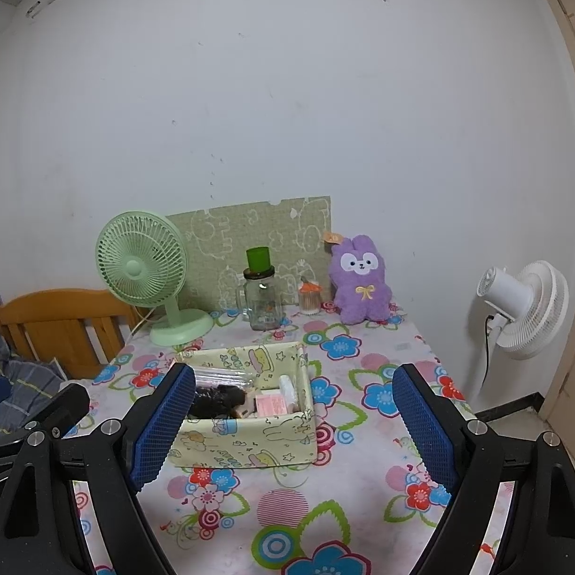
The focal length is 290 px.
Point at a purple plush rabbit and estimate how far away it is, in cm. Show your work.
Position in the image: (356, 267)
Edge pixels: (335, 284), (384, 275)
Size in pixels = √((384 - 335)² + (284 - 275)²) = 50 px
Real size ≈ 12.0 cm
Depth = focal length × real size / size in pixels = 290 × 12.0 / 50 = 69.6 cm
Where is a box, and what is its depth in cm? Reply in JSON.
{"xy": [280, 439], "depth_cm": 29.1}
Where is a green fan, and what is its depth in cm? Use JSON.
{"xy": [142, 261], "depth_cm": 52.1}
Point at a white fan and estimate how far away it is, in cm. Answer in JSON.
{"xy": [531, 301], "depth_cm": 57.6}
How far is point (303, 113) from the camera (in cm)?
62.5
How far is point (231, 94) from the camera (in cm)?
60.2
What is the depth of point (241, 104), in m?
0.613
